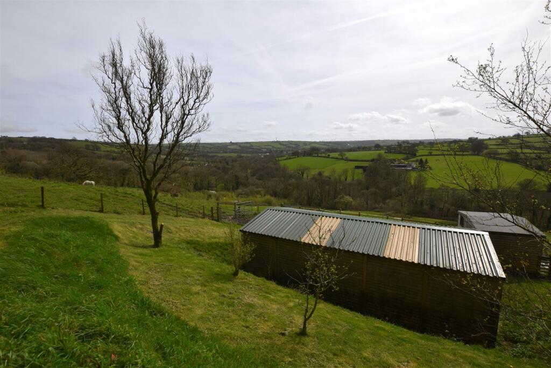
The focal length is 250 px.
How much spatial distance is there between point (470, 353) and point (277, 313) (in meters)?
6.80

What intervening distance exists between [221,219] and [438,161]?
83.2 feet

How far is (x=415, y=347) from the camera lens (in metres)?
8.34

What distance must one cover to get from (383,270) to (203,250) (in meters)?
10.6

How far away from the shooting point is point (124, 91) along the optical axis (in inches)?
455

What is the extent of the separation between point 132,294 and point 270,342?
398 centimetres

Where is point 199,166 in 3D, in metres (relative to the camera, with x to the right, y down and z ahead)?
(-21.24, -4.80, 70.12)

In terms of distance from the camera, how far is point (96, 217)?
48.6 feet

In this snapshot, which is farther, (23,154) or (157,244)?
(23,154)

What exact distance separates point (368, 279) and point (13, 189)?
88.1 feet

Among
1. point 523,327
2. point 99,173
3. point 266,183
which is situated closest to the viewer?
point 523,327

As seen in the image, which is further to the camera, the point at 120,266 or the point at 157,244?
the point at 157,244

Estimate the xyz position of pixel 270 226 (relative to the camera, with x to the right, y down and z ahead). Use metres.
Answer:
(-0.27, 2.49, 14.94)

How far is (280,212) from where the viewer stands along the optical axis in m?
16.3

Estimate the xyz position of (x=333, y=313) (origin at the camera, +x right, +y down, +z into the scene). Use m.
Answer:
(2.35, 5.25, 10.22)

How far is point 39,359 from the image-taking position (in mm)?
3199

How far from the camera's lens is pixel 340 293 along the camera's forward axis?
12125 mm

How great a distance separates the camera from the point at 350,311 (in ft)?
36.7

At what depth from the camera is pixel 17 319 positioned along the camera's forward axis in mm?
3791

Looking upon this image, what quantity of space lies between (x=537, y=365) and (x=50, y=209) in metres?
26.0

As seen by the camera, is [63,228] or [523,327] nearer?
[523,327]

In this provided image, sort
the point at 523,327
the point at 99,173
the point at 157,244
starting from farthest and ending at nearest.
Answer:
the point at 99,173 > the point at 157,244 > the point at 523,327

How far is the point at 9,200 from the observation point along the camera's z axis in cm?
1716
